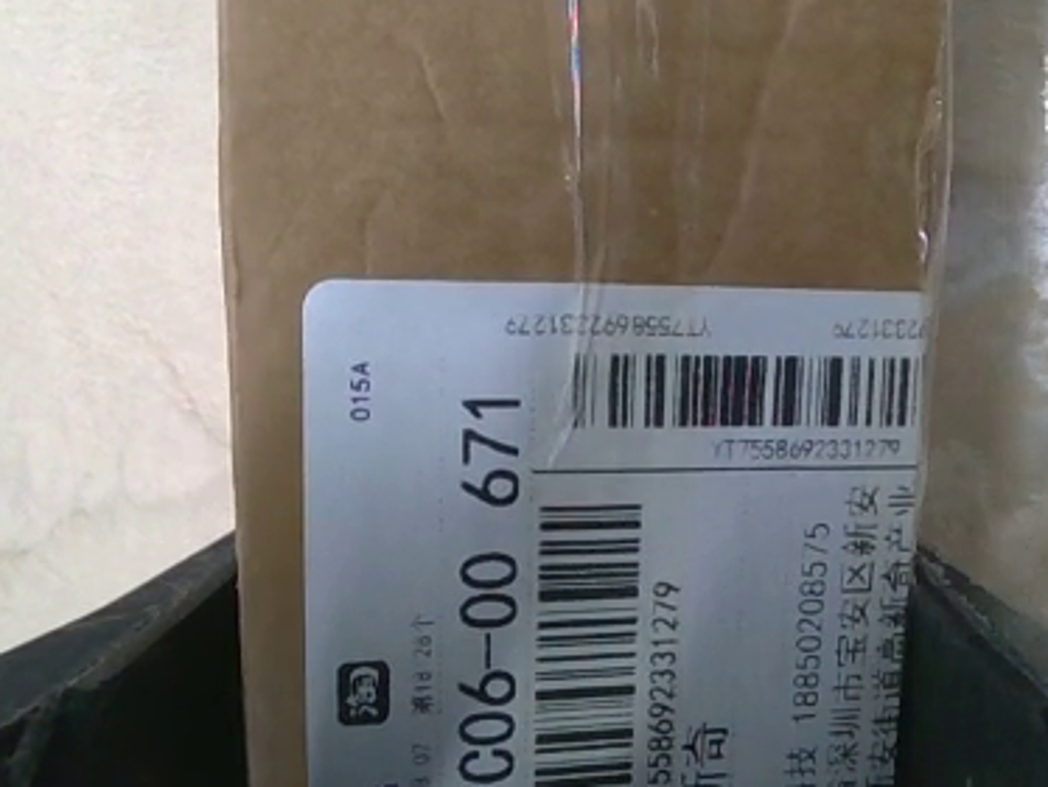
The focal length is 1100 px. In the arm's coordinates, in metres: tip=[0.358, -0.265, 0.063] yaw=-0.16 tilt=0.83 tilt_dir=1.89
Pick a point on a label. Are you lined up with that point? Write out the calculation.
Label: pixel (598, 614)
Going straight down, the gripper lands at: (582, 550)
Offset right in the image ~ 0.018 m
Offset up in the image ~ 0.003 m
Image right, in the arm's axes = (cos(yaw), sin(yaw)) = (cos(-0.16), sin(-0.16)) = (0.987, -0.159)
Image up, in the arm's axes = (-sin(yaw), cos(yaw)) = (0.159, 0.987)
Move = offset right * image right + offset up * image up = 0.018 * (0.987, -0.159) + 0.003 * (0.159, 0.987) = (0.018, 0.000) m
Goal = tip + move = (0.358, -0.265) + (0.018, 0.000) = (0.376, -0.265) m
Length of the move = sqrt(0.018**2 + 0.000**2) = 0.018 m
Lined up (within 0.02 m)? 0.018 < 0.02, so yes
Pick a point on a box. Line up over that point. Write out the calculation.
Box: pixel (570, 54)
Going straight down, the gripper lands at: (582, 550)
Offset right in the image ~ 0.016 m
Offset up in the image ~ 0.060 m
Image right, in the arm's axes = (cos(yaw), sin(yaw)) = (cos(-0.16), sin(-0.16)) = (0.987, -0.159)
Image up, in the arm's axes = (-sin(yaw), cos(yaw)) = (0.159, 0.987)
Move = offset right * image right + offset up * image up = 0.016 * (0.987, -0.159) + 0.060 * (0.159, 0.987) = (0.025, 0.057) m
Goal = tip + move = (0.358, -0.265) + (0.025, 0.057) = (0.383, -0.208) m
Length of the move = sqrt(0.025**2 + 0.057**2) = 0.062 m
Lined up before moving (within 0.02 m)? 0.062 >= 0.02, so no
